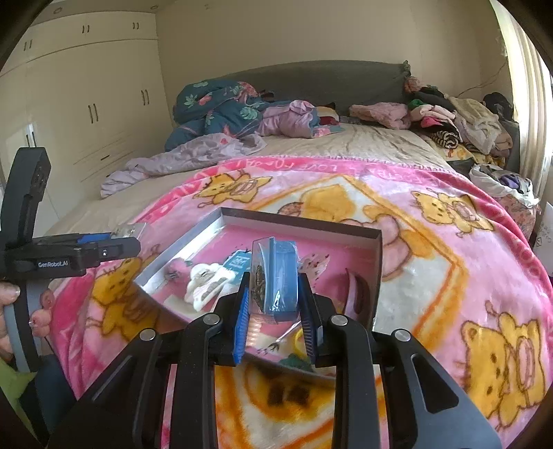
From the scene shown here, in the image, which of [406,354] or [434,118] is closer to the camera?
[406,354]

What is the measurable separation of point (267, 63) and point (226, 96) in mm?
1072

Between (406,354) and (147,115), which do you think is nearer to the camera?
(406,354)

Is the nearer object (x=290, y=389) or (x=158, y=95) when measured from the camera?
(x=290, y=389)

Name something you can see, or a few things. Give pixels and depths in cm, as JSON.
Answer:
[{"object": "blue packet", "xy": [282, 276], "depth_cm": 11.0}, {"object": "white hair clip", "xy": [207, 283], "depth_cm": 25.7}]

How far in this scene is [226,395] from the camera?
162mm

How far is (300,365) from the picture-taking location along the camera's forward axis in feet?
0.589

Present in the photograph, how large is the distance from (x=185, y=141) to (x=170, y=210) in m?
0.875

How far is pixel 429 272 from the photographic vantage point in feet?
0.808

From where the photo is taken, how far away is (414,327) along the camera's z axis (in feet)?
0.608

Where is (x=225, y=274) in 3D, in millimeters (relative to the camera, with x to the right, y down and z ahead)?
(-66, 64, 277)

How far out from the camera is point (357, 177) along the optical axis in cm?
55.3

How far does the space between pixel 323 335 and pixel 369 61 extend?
7.202 feet

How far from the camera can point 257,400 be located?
0.157 m

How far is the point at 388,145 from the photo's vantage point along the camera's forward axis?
87.9 cm

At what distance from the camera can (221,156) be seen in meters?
0.873

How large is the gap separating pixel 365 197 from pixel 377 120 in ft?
3.986

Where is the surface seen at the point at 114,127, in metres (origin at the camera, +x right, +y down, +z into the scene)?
(-1.775, -1.109, 1.655)
